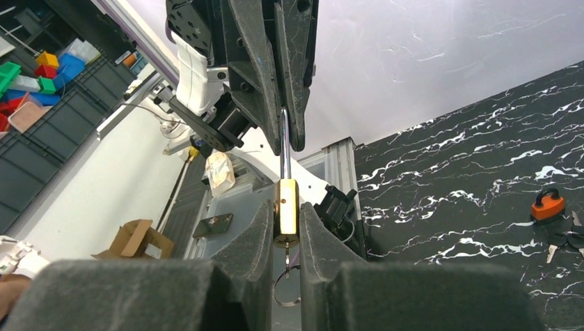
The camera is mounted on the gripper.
Q1. closest to cam between the shackle at (x=282, y=148) and the surface at (x=388, y=258)?
a: the surface at (x=388, y=258) b: the shackle at (x=282, y=148)
A1. b

Q2. Is the surface at (x=71, y=210) or the surface at (x=205, y=87) the nearer one?
a: the surface at (x=71, y=210) b: the surface at (x=205, y=87)
A2. b

Q3. Estimate the distance from the camera to the surface at (x=360, y=184).
a: 30.0 in b: 17.8 in
A3. a

Q4. The surface at (x=330, y=71) — depth?
a: 59.9 in b: 29.7 in
A4. b

Q5. What is the distance between the shackle at (x=282, y=148) and the surface at (x=178, y=195), measured point to point?
a: 327.3 in b: 555.7 in c: 192.8 in d: 113.6 in
A5. d

Q6. What distance separates the surface at (x=205, y=87) from the surface at (x=137, y=277)?
a: 8.4 in b: 33.7 in c: 16.8 in
A6. c

Q7. I'd like the distance from the camera to the surface at (x=178, y=195).
a: 68.2 in b: 296.4 in c: 181.7 in d: 111.3 in
A7. d

